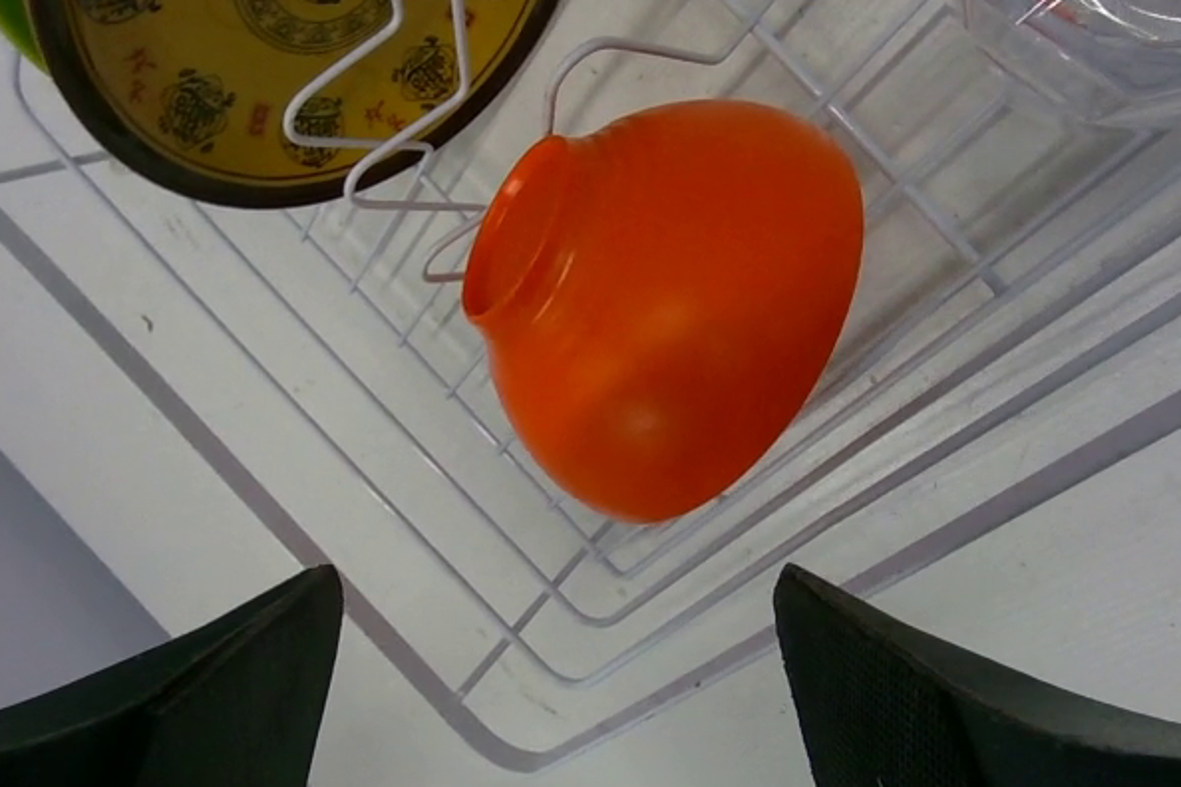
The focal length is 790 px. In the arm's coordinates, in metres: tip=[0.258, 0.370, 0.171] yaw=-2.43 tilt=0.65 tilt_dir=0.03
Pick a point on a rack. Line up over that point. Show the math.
Rack: at (1009, 213)
Where the gripper would land: (640, 493)
Offset right in the image ≈ 0.055 m
Offset up in the image ≈ 0.050 m
Image right, in the arm's axes = (cos(yaw), sin(yaw)) = (cos(-2.43), sin(-2.43)) = (-0.757, -0.653)
Image up, in the arm's axes = (-sin(yaw), cos(yaw)) = (0.653, -0.757)
Move = offset right × image right + offset up × image up = 0.055 × (-0.757, -0.653) + 0.050 × (0.653, -0.757) = (-0.009, -0.074) m
Target = tip + move = (0.258, 0.370) + (-0.009, -0.074) = (0.249, 0.296) m
Distance to move = √((-0.009)² + (-0.074)²) = 0.075 m
Lined up already (within 0.02 m)? 0.075 ≥ 0.02, so no
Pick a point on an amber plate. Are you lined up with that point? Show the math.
Amber plate: at (181, 78)
Where the gripper would land: (640, 493)
Offset right in the image ≈ -0.145 m
Offset up in the image ≈ 0.084 m
Image right, in the arm's axes = (cos(yaw), sin(yaw)) = (cos(-2.43), sin(-2.43)) = (-0.757, -0.653)
Image up, in the arm's axes = (-sin(yaw), cos(yaw)) = (0.653, -0.757)
Move = offset right × image right + offset up × image up = -0.145 × (-0.757, -0.653) + 0.084 × (0.653, -0.757) = (0.165, 0.031) m
Target = tip + move = (0.258, 0.370) + (0.165, 0.031) = (0.423, 0.401) m
Distance to move = √(0.165² + 0.031²) = 0.168 m
Lined up (within 0.02 m)? 0.168 ≥ 0.02, so no
